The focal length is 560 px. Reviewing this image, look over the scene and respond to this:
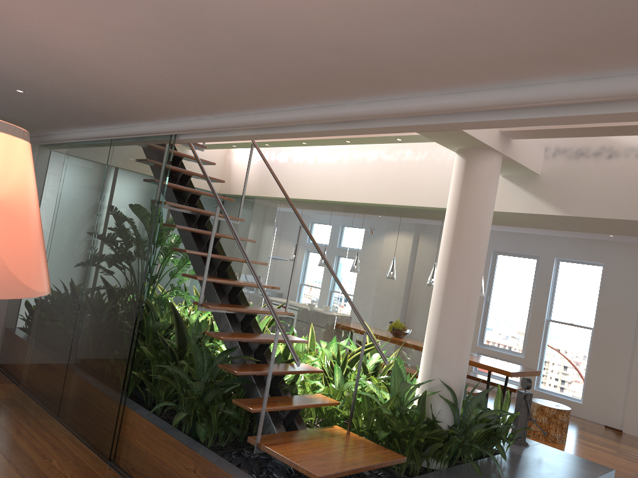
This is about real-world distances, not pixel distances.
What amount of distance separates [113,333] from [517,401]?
335cm

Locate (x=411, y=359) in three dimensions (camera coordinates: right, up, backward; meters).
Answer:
(0.85, -1.11, -5.13)

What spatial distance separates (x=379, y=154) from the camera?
18.3ft

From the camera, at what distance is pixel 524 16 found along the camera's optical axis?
151cm

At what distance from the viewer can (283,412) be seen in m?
3.51

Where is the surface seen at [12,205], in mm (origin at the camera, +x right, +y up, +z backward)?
(-417, 45, -758)

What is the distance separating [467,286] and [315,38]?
2.42m

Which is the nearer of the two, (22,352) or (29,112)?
(29,112)

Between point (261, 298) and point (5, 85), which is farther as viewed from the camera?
point (261, 298)

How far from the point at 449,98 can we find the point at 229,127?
1.50m

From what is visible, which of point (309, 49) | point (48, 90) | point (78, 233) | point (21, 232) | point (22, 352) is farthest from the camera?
point (22, 352)

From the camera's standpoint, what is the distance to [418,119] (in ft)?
8.14

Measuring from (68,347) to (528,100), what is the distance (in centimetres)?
396

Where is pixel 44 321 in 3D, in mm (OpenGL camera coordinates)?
(-2412, -723, -4890)

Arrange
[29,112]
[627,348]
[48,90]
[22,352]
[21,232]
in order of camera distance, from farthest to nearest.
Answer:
1. [627,348]
2. [22,352]
3. [29,112]
4. [48,90]
5. [21,232]

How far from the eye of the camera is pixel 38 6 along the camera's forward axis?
2.07 m

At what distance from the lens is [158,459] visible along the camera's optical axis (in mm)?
3487

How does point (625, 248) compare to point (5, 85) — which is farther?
point (625, 248)

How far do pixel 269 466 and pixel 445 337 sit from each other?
1447 mm

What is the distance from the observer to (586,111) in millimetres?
1975

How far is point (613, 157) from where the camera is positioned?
4047mm

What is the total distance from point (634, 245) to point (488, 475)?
581cm

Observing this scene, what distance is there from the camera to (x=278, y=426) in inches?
136
